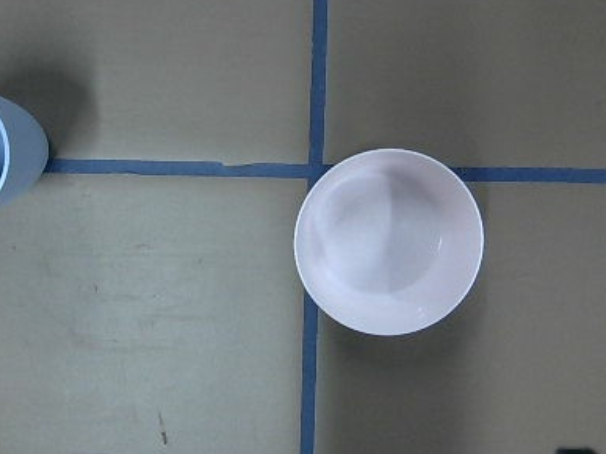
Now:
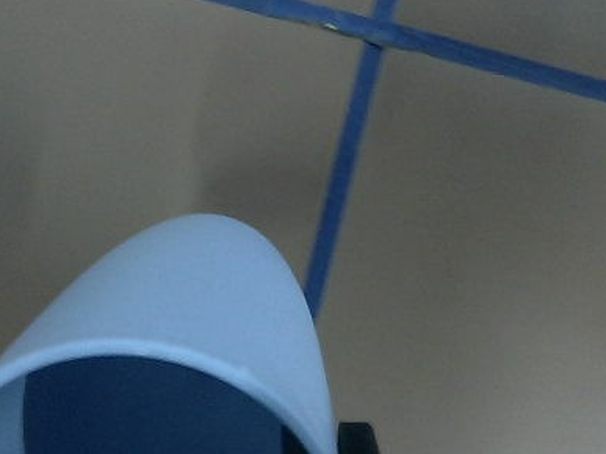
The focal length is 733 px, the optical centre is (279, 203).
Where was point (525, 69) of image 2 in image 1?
out of view
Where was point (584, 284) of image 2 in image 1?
out of view
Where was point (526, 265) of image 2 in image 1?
out of view
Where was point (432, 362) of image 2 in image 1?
out of view
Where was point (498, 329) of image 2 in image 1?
out of view
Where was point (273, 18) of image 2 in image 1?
out of view
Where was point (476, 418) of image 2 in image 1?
out of view
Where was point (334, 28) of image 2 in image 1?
out of view
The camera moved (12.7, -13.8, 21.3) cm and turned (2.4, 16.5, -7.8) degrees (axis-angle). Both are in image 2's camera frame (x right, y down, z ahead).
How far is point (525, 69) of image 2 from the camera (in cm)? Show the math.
Same point in image 1: out of view, so can't triangulate
Depth ≈ 34.1 cm
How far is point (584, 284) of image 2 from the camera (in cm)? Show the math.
Same point in image 1: out of view, so can't triangulate
Depth ≈ 36.2 cm
